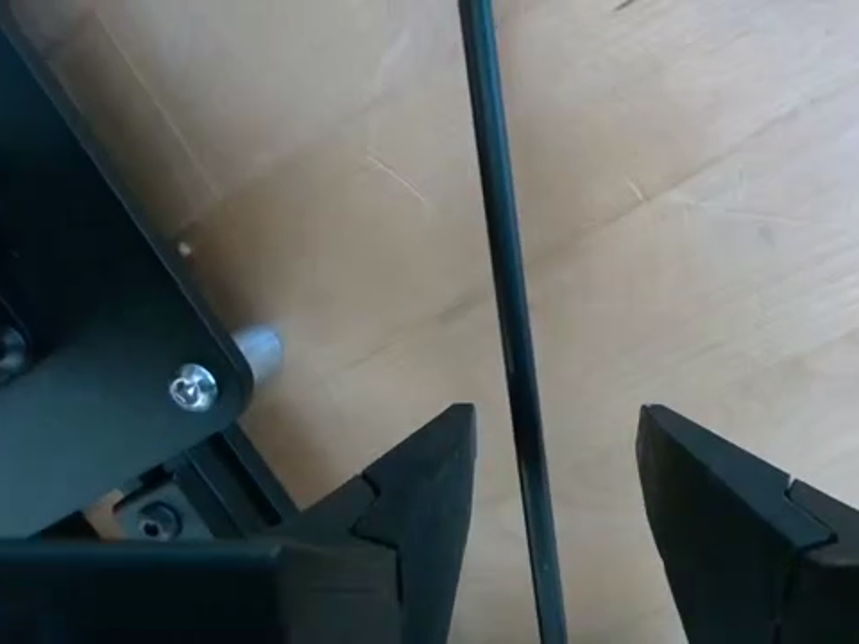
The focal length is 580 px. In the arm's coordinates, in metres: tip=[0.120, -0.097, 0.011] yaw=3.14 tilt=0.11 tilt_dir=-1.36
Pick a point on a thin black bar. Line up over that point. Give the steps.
Thin black bar: at (525, 381)
Going straight down, the gripper lands at: (547, 382)
Gap right in the picture ≈ -0.006 m
Gap up in the picture ≈ 0.002 m
Picture right, in the arm's axes = (cos(yaw), sin(yaw)) = (cos(3.14), sin(3.14)) = (-1.000, 0.002)
Picture up, in the arm's axes = (-sin(yaw), cos(yaw)) = (-0.002, -1.000)
Move = gap right × picture right + gap up × picture up = -0.006 × (-1.000, 0.002) + 0.002 × (-0.002, -1.000) = (0.006, -0.002) m
Target = tip + move = (0.120, -0.097) + (0.006, -0.002) = (0.126, -0.099) m
Distance to move = √(0.006² + (-0.002)²) = 0.006 m
Lined up already (within 0.02 m)? 0.006 < 0.02, so yes
